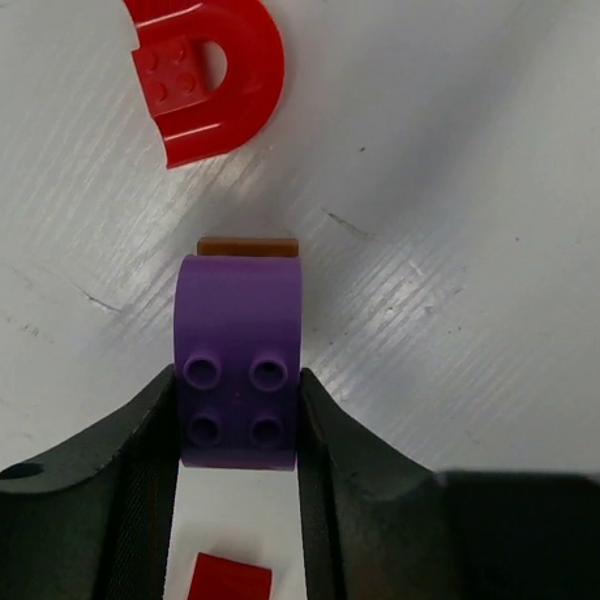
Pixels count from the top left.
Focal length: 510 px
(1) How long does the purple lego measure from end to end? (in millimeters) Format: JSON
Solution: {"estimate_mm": 56}
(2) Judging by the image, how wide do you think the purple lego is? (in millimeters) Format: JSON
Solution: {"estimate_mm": 31}
